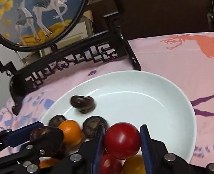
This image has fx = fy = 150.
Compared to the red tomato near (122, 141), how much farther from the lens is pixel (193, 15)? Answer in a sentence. Pixel (193, 15) is more remote from the camera than the red tomato near (122, 141) by 0.664 m.
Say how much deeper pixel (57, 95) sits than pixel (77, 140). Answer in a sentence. Measured from the camera, pixel (57, 95) sits behind pixel (77, 140) by 0.166 m.
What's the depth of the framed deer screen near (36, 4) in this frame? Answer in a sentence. The framed deer screen near (36, 4) sits 0.302 m from the camera.
